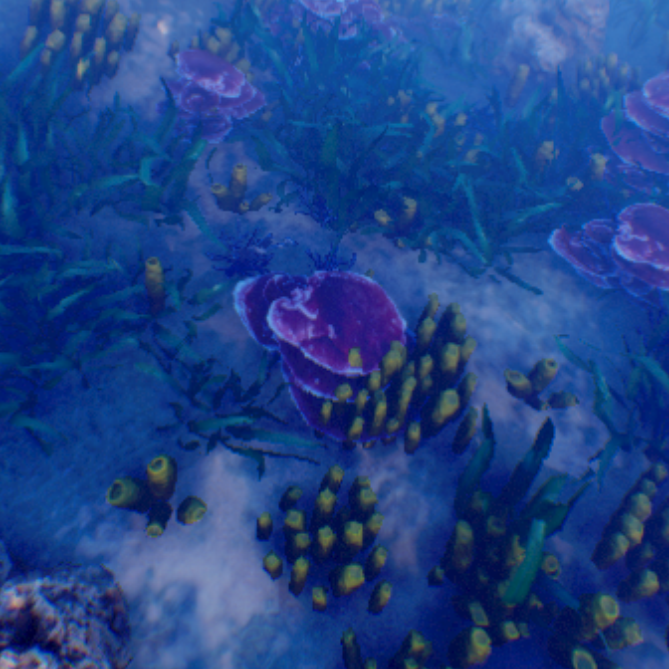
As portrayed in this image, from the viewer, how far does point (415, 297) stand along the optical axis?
6.53 metres

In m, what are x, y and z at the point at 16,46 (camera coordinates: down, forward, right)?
(-3.26, 6.73, -3.59)

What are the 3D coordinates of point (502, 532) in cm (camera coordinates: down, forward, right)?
(132, 477, 117)

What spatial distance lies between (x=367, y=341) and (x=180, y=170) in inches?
101

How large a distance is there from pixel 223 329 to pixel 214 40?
3828mm

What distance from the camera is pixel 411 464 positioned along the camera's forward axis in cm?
548

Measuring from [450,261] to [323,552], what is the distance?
3436 millimetres

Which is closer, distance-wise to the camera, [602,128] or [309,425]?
[309,425]

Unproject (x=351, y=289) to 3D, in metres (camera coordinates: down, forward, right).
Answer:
(-0.42, 5.45, 0.15)

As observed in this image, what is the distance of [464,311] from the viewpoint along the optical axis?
6.53 m

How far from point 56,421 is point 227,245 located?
7.16 feet

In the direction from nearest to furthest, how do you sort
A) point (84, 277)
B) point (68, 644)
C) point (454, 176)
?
point (68, 644) → point (84, 277) → point (454, 176)

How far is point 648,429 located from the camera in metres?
6.04

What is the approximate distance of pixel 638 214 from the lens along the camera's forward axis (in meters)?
6.60

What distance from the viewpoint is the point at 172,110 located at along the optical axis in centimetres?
618

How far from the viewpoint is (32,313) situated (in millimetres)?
5610

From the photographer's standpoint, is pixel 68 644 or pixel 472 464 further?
pixel 472 464

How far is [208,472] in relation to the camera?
17.0 ft

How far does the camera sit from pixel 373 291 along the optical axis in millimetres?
5484

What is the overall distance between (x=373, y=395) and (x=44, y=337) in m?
2.66

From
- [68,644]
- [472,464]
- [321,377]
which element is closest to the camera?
[68,644]

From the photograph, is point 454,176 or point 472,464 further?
point 454,176

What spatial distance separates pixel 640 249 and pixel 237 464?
442cm
